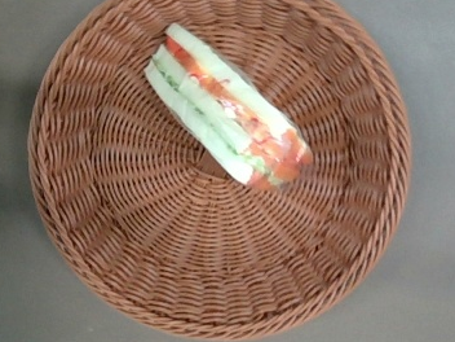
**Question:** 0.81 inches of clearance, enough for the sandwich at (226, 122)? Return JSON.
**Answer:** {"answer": false}

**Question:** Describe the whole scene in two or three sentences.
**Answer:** A round, reddish-brown woven basket sits on a plain grey surface, seen from above. Inside it, towards the top, lies what looks like a sandwich in clear wrapping, with white bread and orange-red and green filling. Nothing else is in the basket.

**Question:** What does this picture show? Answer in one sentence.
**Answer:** A wrapped sandwich lies in a round, reddish-brown wicker basket on a grey surface.

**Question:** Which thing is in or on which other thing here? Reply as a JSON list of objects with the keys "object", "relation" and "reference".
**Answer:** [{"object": "sandwich", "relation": "in", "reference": "wicker basket"}, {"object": "wicker basket", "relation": "on", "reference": "grey surface"}]

